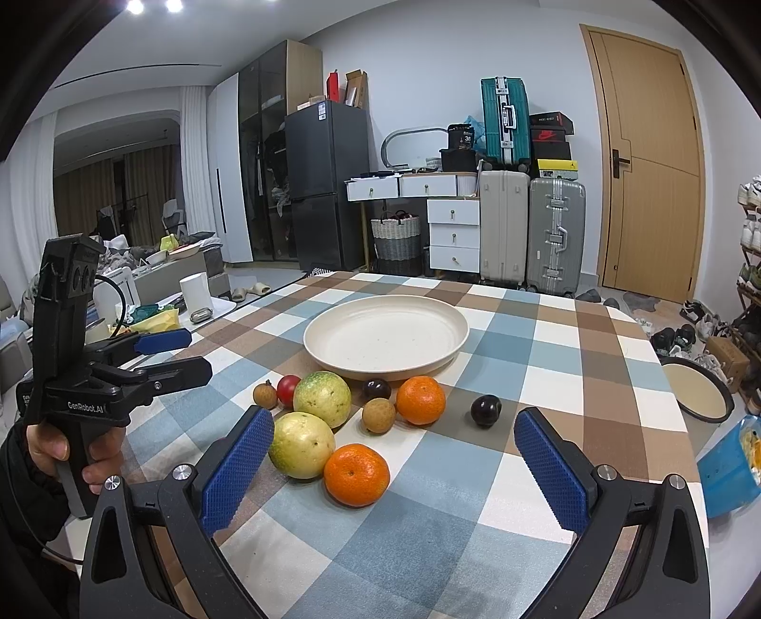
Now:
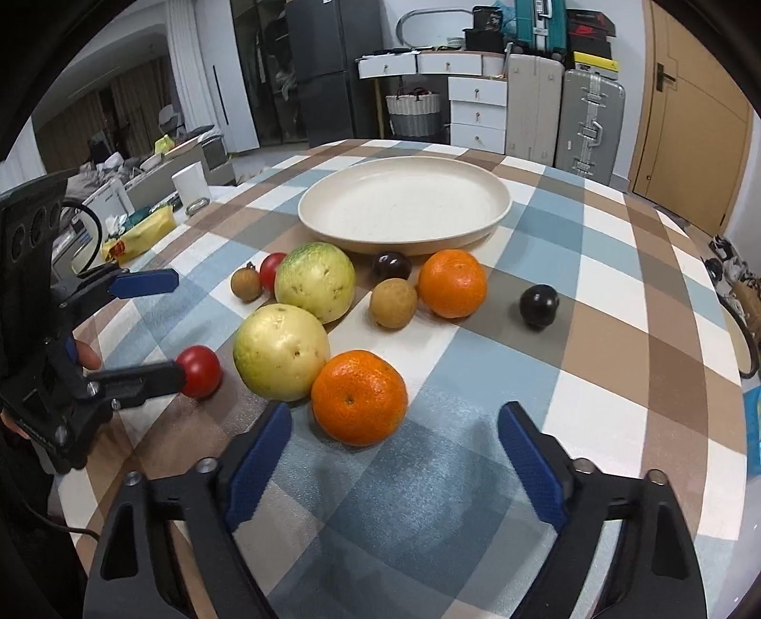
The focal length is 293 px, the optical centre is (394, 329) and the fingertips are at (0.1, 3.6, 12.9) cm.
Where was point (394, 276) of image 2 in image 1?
[378, 396]
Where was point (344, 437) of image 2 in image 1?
[347, 499]
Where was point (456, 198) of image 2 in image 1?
[426, 332]
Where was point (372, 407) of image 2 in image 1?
[366, 477]
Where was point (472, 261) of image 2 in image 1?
[433, 384]
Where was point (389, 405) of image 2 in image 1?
[377, 476]
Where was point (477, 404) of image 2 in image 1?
[440, 479]
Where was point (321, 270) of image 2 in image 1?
[328, 391]
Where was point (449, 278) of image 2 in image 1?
[416, 397]
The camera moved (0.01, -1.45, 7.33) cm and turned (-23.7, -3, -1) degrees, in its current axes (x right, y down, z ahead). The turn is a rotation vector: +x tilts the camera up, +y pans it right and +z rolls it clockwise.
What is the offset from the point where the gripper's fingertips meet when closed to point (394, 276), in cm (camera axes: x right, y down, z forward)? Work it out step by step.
Same point in image 1: (378, 396)
Lens distortion: small
Without the rotation = (378, 396) rotated by (23.7, 3, 1) degrees = (394, 273)
Parallax in y = 273 − 276 = -3 px, too small to triangulate
Estimated depth ≈ 19.4 cm
Right of the camera = (x − centre x) × depth ÷ focal length = (394 − 394) × 19.4 ÷ 293 = 0.0 cm
Down from the camera = (y − centre y) × depth ÷ focal length = (276 − 329) × 19.4 ÷ 293 = -3.5 cm
Offset = (right, down, depth) − fingertips = (0.0, -3.5, 19.4) − (0.1, 3.6, 12.9) = (-0.1, -7.1, 6.5) cm
Between the fingers? no
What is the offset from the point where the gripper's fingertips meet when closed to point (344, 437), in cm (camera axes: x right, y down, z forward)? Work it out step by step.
Same point in image 1: (347, 499)
Lens distortion: too large to triangulate
Estimated depth ≈ 12.0 cm
Right of the camera ≈ -2.2 cm
Down from the camera ≈ 4.7 cm
Offset = (right, down, depth) − fingertips = (-2.2, 4.7, 12.0) − (0.1, 3.6, 12.9) = (-2.3, 1.1, -0.9) cm
Between the fingers? maybe
